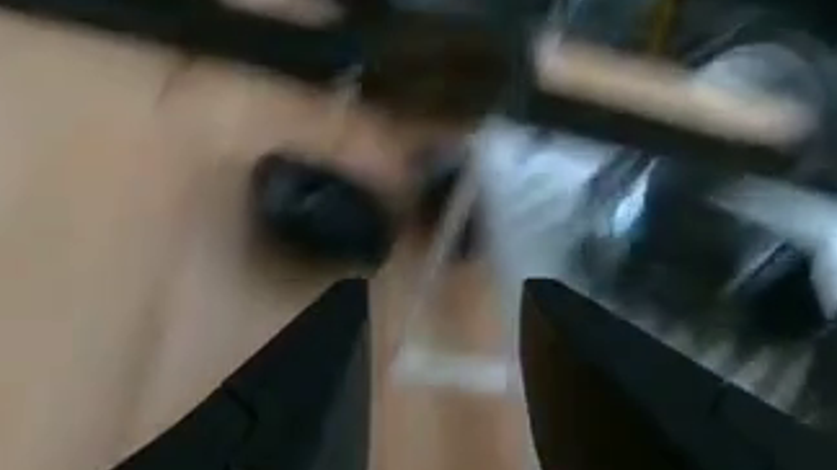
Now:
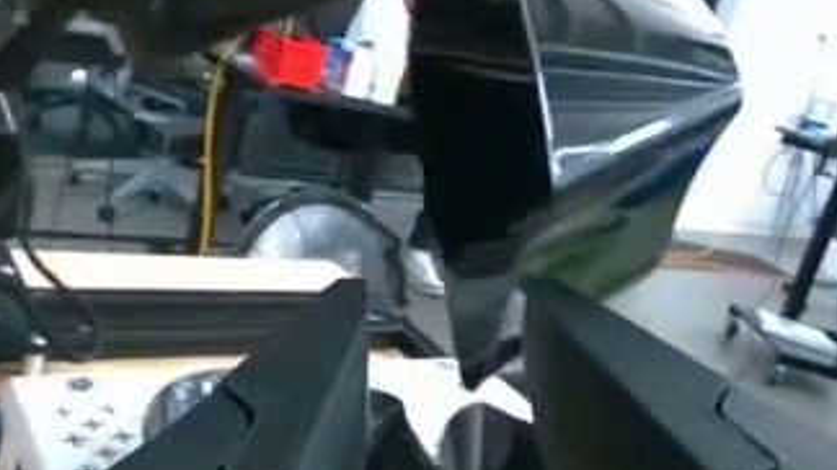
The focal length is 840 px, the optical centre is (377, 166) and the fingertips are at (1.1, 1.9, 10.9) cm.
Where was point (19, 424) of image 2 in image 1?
[475, 174]
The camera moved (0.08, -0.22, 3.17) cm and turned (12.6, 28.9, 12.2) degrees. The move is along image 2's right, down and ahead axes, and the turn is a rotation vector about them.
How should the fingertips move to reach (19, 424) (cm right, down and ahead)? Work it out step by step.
Same point in image 1: (475, 174)
Lens distortion: small, but the point shifts too little to triangulate reliably
Estimated depth ≈ 27.9 cm
Right of the camera ≈ -12.0 cm
Down from the camera ≈ 8.7 cm
From the fingertips = (right, down, depth) − fingertips = (-12.0, 8.7, 27.9) − (1.1, 1.9, 10.9) = (-13.1, 6.8, 17.0) cm
Would closing now pinch that exact spot? no
